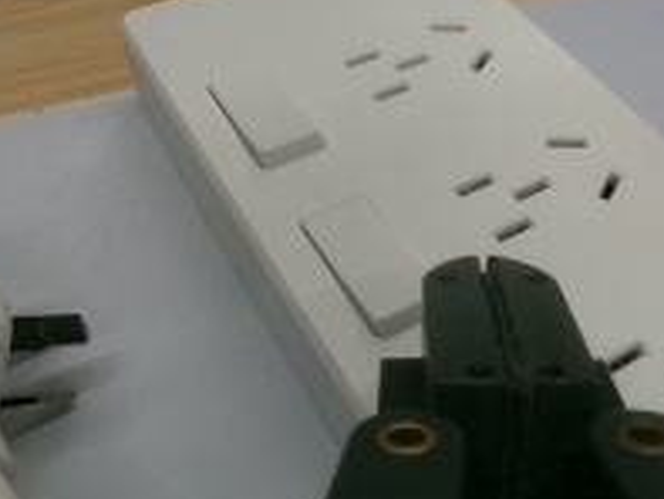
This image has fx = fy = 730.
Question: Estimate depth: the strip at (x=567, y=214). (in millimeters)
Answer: I'd estimate 135 mm.

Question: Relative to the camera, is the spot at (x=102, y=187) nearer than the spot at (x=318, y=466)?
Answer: no

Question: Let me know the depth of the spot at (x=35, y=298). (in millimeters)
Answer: It's roughly 159 mm from the lens.

